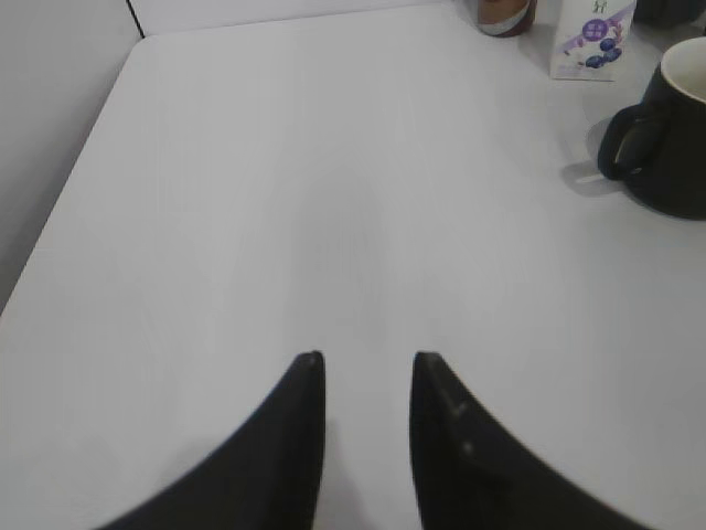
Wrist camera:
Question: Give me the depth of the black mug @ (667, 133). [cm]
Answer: 32.5

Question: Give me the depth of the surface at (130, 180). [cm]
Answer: 44.9

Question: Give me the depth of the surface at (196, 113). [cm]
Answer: 50.5

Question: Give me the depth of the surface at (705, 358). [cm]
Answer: 29.6

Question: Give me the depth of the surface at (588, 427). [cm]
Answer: 27.8

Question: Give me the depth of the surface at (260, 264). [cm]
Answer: 37.4

